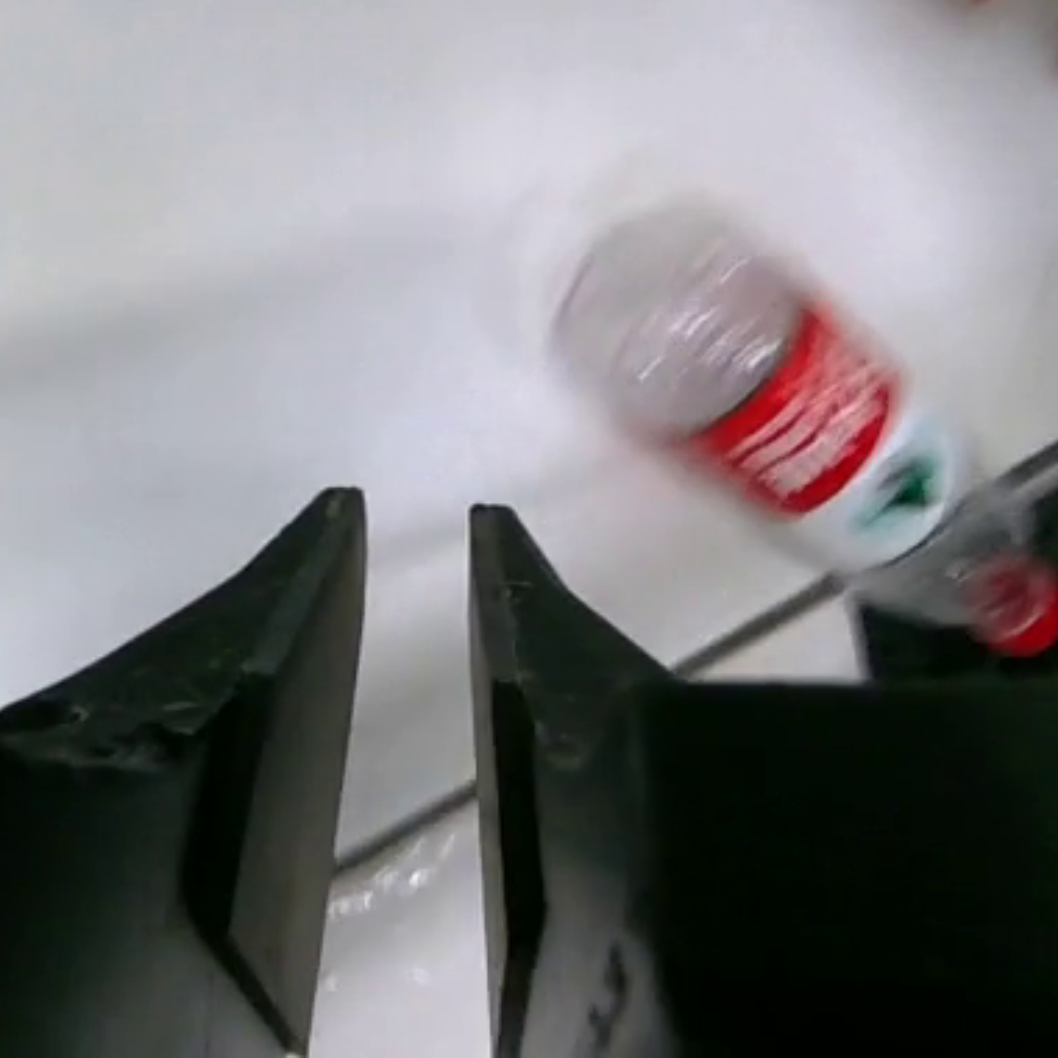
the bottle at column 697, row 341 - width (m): 0.060
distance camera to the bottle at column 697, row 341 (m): 0.309
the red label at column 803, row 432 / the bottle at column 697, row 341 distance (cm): 4.0
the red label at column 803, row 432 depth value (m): 0.312
